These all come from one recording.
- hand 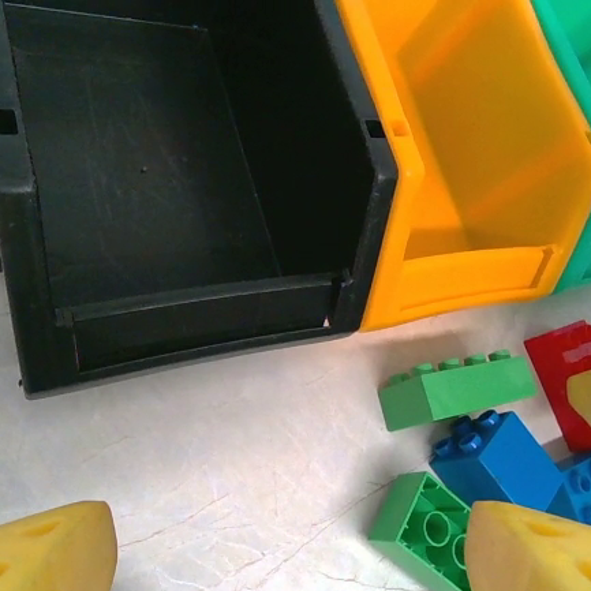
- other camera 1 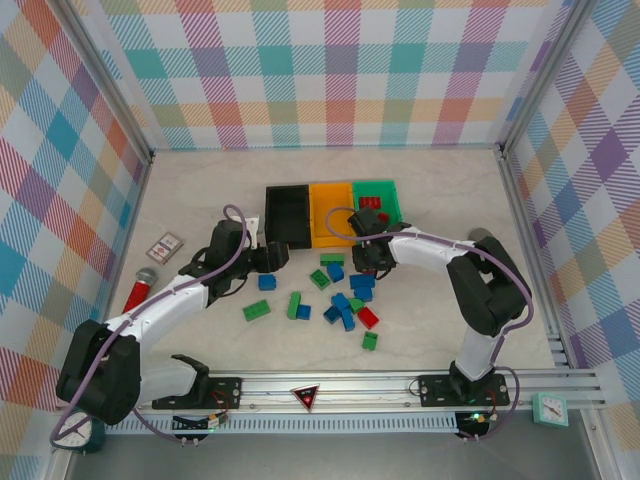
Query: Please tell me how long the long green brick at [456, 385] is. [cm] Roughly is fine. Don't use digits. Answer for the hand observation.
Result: Seven centimetres
